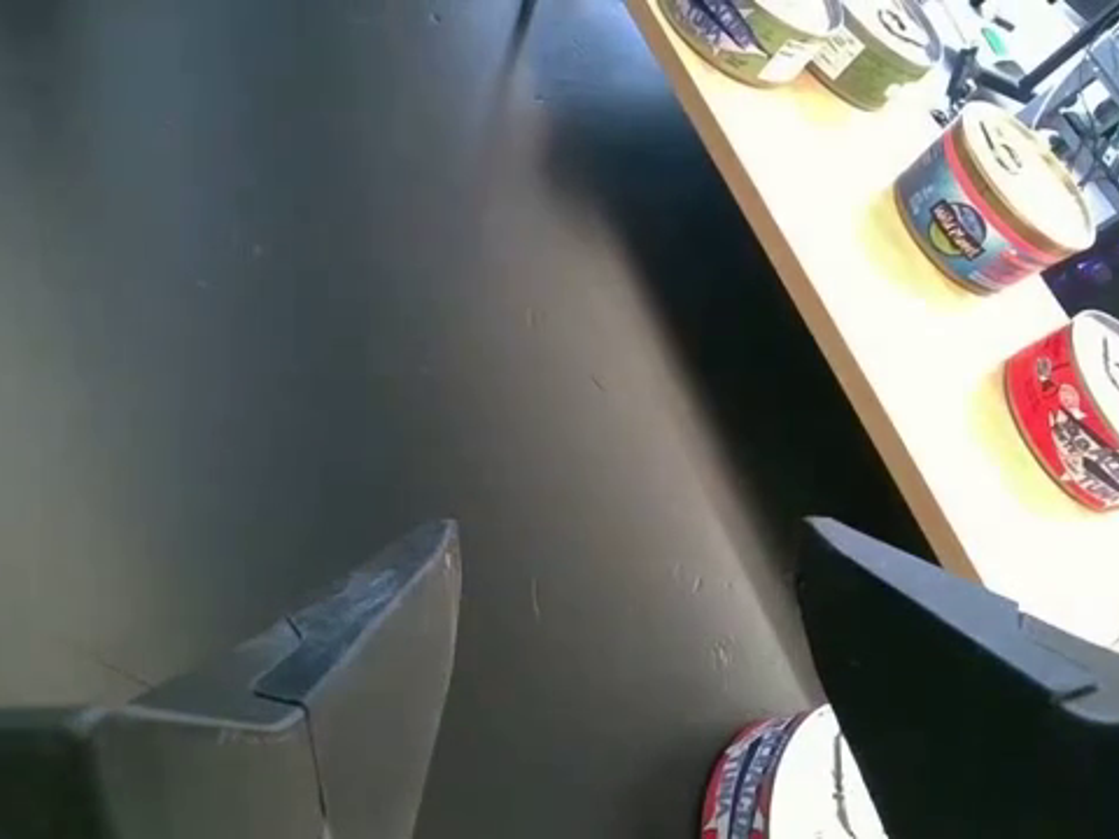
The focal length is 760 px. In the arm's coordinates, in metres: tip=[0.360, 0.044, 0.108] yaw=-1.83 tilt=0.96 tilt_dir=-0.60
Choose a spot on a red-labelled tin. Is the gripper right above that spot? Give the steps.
Red-labelled tin: at (1103, 416)
Going straight down, the gripper lands at: (417, 691)
Offset right in the image: about 0.249 m
Offset up in the image: about 0.115 m
Image right, in the arm's axes = (cos(yaw), sin(yaw)) = (cos(-1.83), sin(-1.83)) = (-0.256, -0.967)
Image up, in the arm's axes = (-sin(yaw), cos(yaw)) = (0.967, -0.256)
Move = offset right * image right + offset up * image up = 0.249 * (-0.256, -0.967) + 0.115 * (0.967, -0.256) = (0.047, -0.270) m
New position = tip + move = (0.360, 0.044) + (0.047, -0.270) = (0.407, -0.226) m
Distance to move = sqrt(0.047^2 + (-0.270)^2) = 0.274 m
Lined up (within 0.02 m)? 0.274 >= 0.02, so no
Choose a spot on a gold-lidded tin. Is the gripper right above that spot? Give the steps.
Gold-lidded tin: at (989, 199)
Going straight down, the gripper lands at: (417, 691)
Offset right in the image: about 0.212 m
Offset up in the image: about 0.210 m
Image right, in the arm's axes = (cos(yaw), sin(yaw)) = (cos(-1.83), sin(-1.83)) = (-0.256, -0.967)
Image up, in the arm's axes = (-sin(yaw), cos(yaw)) = (0.967, -0.256)
Move = offset right * image right + offset up * image up = 0.212 * (-0.256, -0.967) + 0.210 * (0.967, -0.256) = (0.149, -0.259) m
New position = tip + move = (0.360, 0.044) + (0.149, -0.259) = (0.509, -0.215) m
Distance to move = sqrt(0.149^2 + (-0.259)^2) = 0.299 m
Lined up (within 0.02 m)? 0.299 >= 0.02, so no
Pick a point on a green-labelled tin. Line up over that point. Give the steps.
Green-labelled tin: at (882, 54)
Going straight down, the gripper lands at: (417, 691)
Offset right in the image: about 0.181 m
Offset up in the image: about 0.300 m
Image right, in the arm's axes = (cos(yaw), sin(yaw)) = (cos(-1.83), sin(-1.83)) = (-0.256, -0.967)
Image up, in the arm's axes = (-sin(yaw), cos(yaw)) = (0.967, -0.256)
Move = offset right * image right + offset up * image up = 0.181 * (-0.256, -0.967) + 0.300 * (0.967, -0.256) = (0.244, -0.252) m
New position = tip + move = (0.360, 0.044) + (0.244, -0.252) = (0.604, -0.208) m
Distance to move = sqrt(0.244^2 + (-0.252)^2) = 0.351 m
Lined up already (within 0.02 m)? 0.351 >= 0.02, so no
